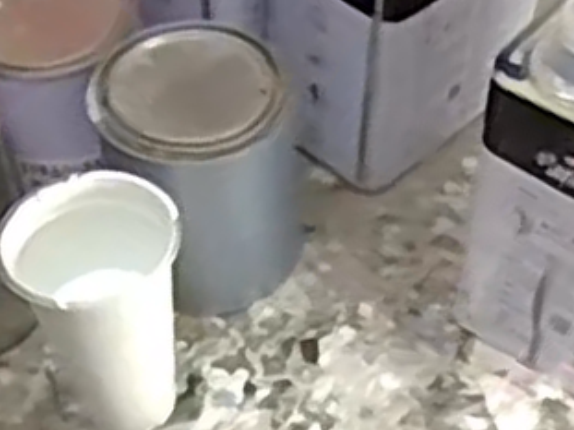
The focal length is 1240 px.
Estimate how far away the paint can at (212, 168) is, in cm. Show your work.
Edges: (141, 32), (270, 295)
Physical size ≈ 17.0 cm
Size in the image = √((270 - 141)² + (295 - 32)²) = 293 px
Distance = focal length × physical size / size in the image = 1240 × 17.0 / 293 = 71.9 cm
